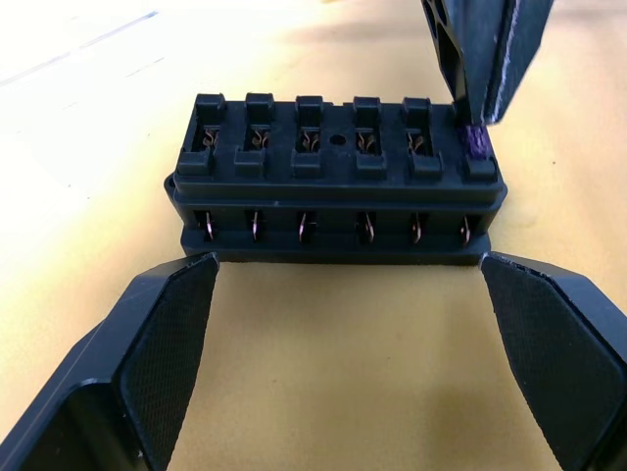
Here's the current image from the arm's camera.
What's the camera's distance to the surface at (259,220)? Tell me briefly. Roughly 11 cm from the viewpoint.
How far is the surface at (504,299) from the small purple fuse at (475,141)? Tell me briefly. Straight line: 4 cm.
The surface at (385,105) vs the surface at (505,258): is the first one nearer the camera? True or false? False.
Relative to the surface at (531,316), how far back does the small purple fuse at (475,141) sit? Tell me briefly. Roughly 3 cm farther from the camera.
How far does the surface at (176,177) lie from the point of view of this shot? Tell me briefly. 11 cm.
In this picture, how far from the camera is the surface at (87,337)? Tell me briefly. 6 cm from the camera.
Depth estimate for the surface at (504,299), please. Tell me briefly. Roughly 9 cm.
